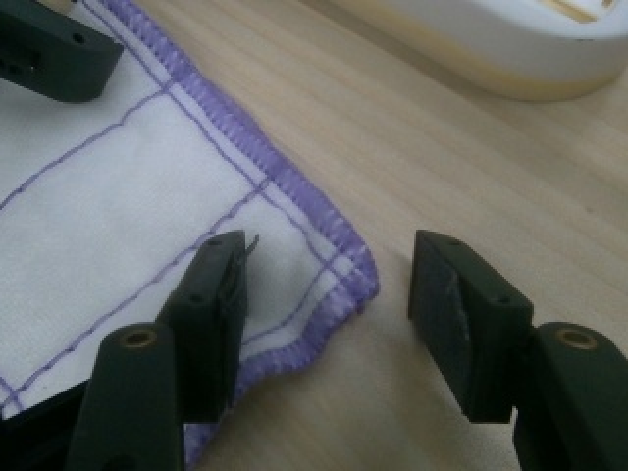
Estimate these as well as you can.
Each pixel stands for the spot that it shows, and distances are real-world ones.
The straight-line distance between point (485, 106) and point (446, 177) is 27 millimetres.
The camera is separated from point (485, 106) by 130 millimetres.
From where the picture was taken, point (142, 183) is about 123 millimetres away.
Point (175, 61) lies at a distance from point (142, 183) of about 43 millimetres.
